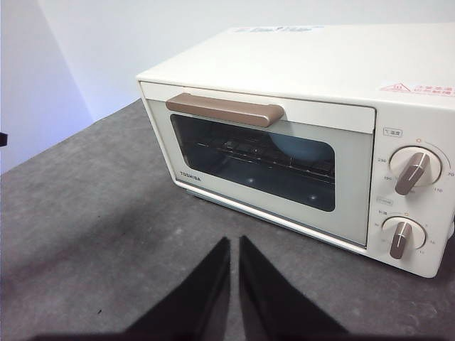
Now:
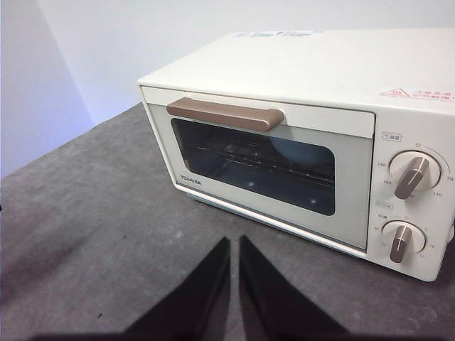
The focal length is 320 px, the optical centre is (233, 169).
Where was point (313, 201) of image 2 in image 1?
[313, 197]
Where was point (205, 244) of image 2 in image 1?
[204, 240]
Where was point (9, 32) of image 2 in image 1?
[8, 28]
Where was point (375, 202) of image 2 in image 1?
[375, 198]
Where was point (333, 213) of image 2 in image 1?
[332, 209]
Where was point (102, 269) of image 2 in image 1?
[101, 265]
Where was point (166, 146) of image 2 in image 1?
[166, 142]
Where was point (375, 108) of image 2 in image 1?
[376, 103]
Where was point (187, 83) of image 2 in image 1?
[186, 78]
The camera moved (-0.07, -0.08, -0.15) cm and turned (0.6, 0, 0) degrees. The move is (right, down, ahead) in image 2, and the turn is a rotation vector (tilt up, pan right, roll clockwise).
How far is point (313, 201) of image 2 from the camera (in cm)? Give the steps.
In image 1: (313, 197)
Lens distortion: small
With the camera's turn undone = (313, 197) rotated by (-0.6, 0, 0) degrees = (313, 200)
Disparity in y = 200 - 201 = -1 px, too small to triangulate
Depth ≈ 34.4 cm
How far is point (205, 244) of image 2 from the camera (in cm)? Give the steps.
In image 1: (204, 240)
Lens distortion: small
With the camera's turn undone = (204, 240) rotated by (-0.6, 0, 0) degrees = (204, 244)
Disparity in x = 204 - 205 = -1 px, too small to triangulate
Depth ≈ 43.0 cm
